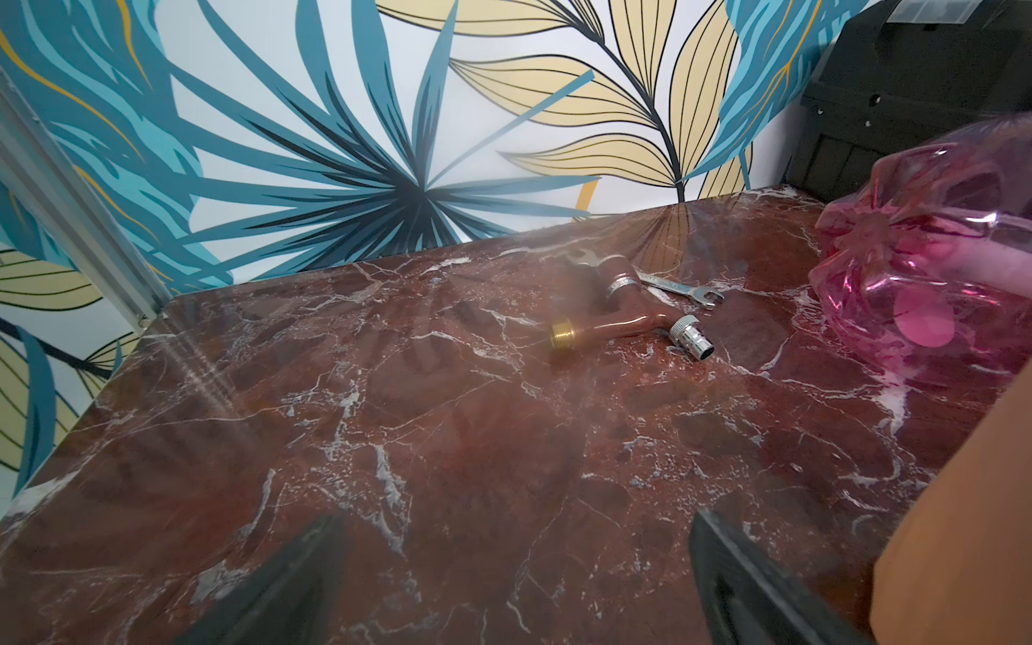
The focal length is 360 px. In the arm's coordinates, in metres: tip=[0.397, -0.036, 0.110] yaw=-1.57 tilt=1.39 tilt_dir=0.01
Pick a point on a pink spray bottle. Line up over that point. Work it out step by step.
Pink spray bottle: at (921, 267)
Where the gripper would land: (524, 644)
Error right in the picture ≈ 0.227 m
Error up in the picture ≈ 0.133 m
Picture right, in the arm's axes = (cos(yaw), sin(yaw)) = (cos(-1.57), sin(-1.57)) = (0.001, -1.000)
Picture up, in the arm's axes = (-sin(yaw), cos(yaw)) = (1.000, 0.001)
Move = error right · picture right + error up · picture up = 0.227 · (0.001, -1.000) + 0.133 · (1.000, 0.001) = (0.133, -0.227) m
Goal = tip + move = (0.397, -0.036) + (0.133, -0.227) = (0.530, -0.263) m
Distance to move = √(0.133² + (-0.227)²) = 0.263 m
Lined up before moving (within 0.02 m)? 0.263 ≥ 0.02, so no
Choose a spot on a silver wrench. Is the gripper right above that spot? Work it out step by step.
Silver wrench: at (676, 285)
Where the gripper would land: (524, 644)
Error right in the picture ≈ 0.146 m
Error up in the picture ≈ 0.240 m
Picture right, in the arm's axes = (cos(yaw), sin(yaw)) = (cos(-1.57), sin(-1.57)) = (0.001, -1.000)
Picture up, in the arm's axes = (-sin(yaw), cos(yaw)) = (1.000, 0.001)
Move = error right · picture right + error up · picture up = 0.146 · (0.001, -1.000) + 0.240 · (1.000, 0.001) = (0.240, -0.146) m
Goal = tip + move = (0.397, -0.036) + (0.240, -0.146) = (0.637, -0.182) m
Distance to move = √(0.240² + (-0.146)²) = 0.281 m
Lined up (within 0.02 m)? 0.281 ≥ 0.02, so no
